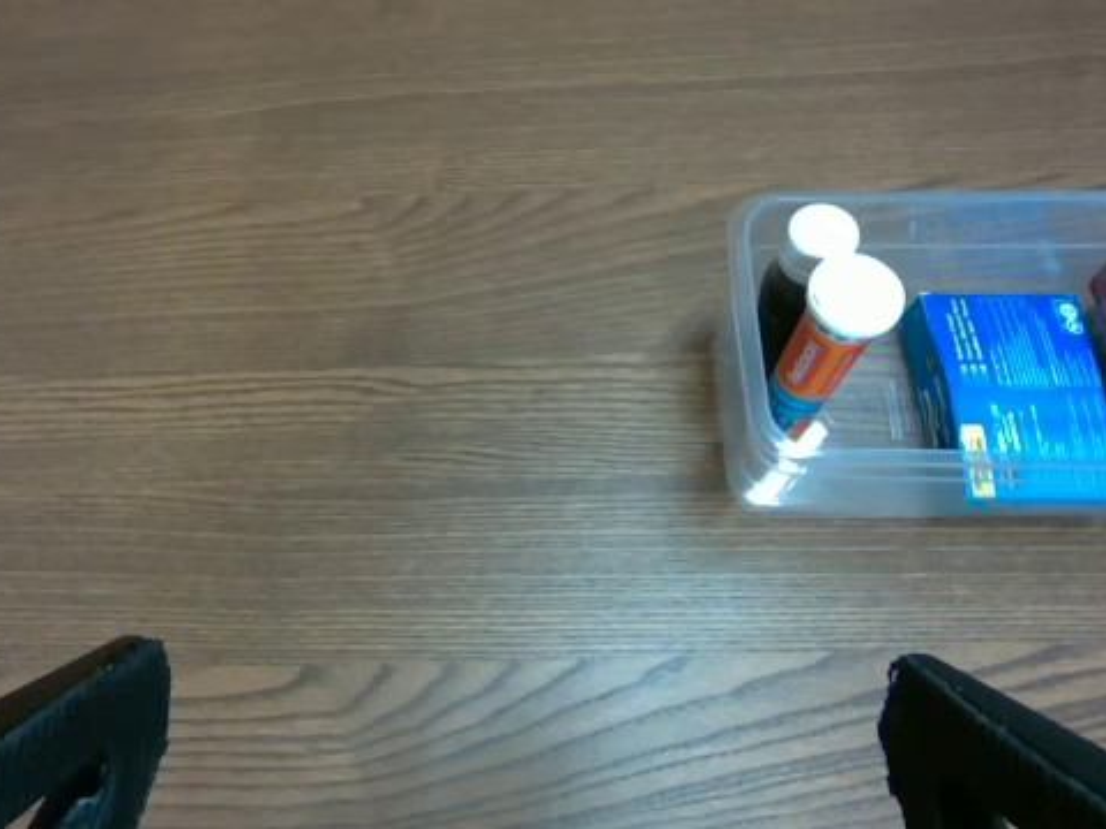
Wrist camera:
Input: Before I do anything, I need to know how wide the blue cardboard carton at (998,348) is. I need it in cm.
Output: 8.4 cm
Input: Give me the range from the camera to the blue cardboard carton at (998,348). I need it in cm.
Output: 37.7 cm
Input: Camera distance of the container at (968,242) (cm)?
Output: 35.9 cm
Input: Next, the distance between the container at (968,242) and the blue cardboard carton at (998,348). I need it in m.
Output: 0.058 m
